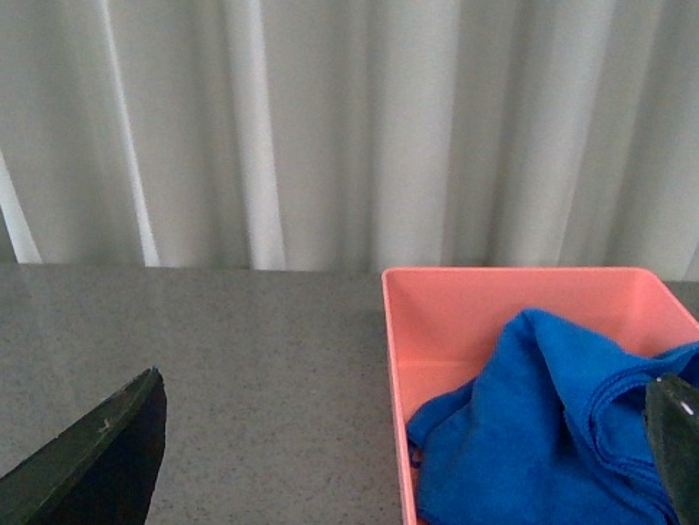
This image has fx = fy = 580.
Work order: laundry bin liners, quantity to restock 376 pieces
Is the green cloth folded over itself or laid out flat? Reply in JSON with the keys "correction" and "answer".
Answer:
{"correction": "The cloth is blue, not green.", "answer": "It is bunched and folded over itself."}
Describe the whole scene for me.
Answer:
A grey speckled surface stretches back to a pale, pleated curtain. On the right is an open salmon-pink container with a crumpled blue cloth inside. Dark gripper fingers poke in from the lower left and the right edge, and the left part of the surface is otherwise bare.
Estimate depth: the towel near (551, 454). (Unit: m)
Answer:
0.411 meters
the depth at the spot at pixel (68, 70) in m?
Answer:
0.635 meters
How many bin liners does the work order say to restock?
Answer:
The work order says to restock 376 pieces.
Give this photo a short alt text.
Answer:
A crumpled blue cloth in a pink bin on a grey speckled surface, with a pale curtain behind.
